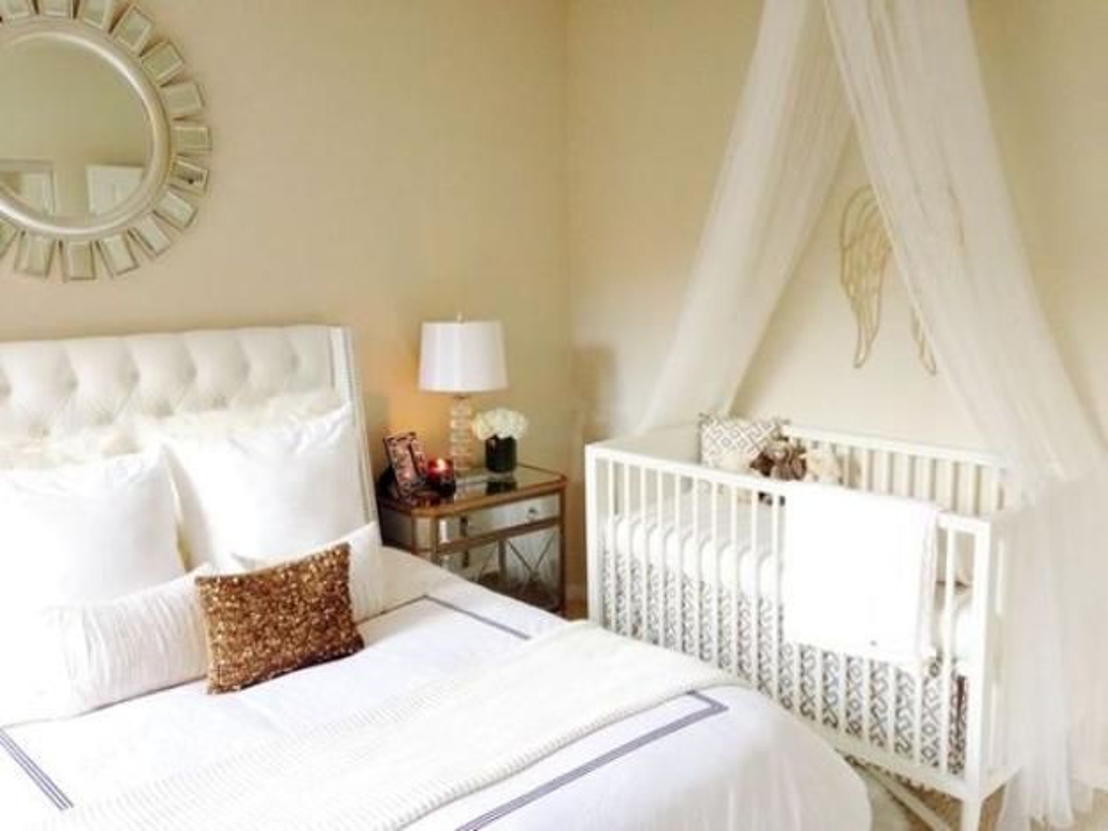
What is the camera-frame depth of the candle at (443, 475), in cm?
362.3
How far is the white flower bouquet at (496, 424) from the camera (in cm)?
381.2
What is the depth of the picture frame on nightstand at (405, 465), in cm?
361.3
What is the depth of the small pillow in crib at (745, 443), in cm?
358.6
